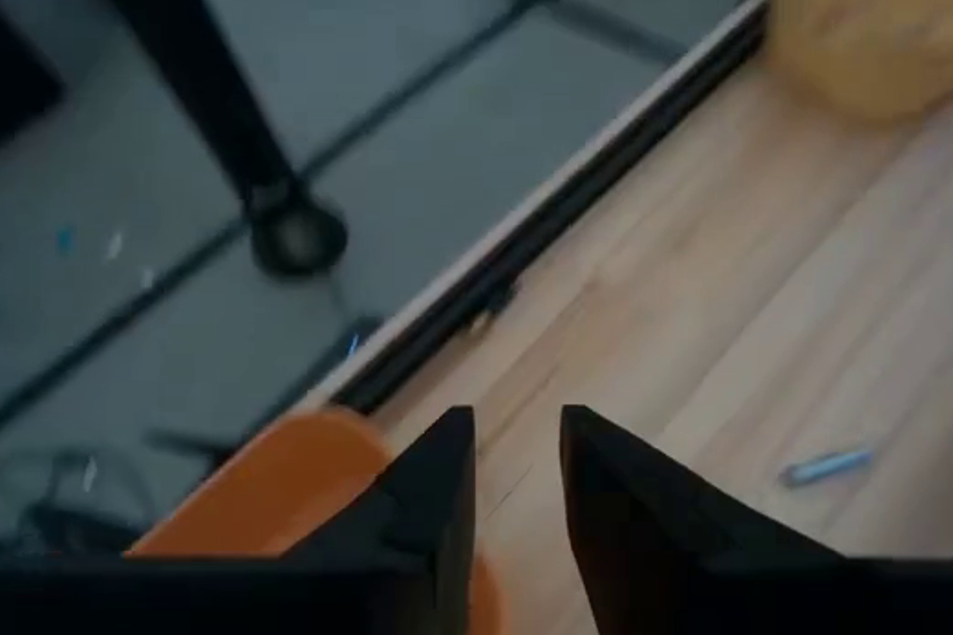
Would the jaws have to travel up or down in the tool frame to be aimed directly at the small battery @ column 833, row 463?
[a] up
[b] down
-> [b] down
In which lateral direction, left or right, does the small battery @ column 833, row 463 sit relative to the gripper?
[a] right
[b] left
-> [a] right
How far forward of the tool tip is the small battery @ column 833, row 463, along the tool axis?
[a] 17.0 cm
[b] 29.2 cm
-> [a] 17.0 cm
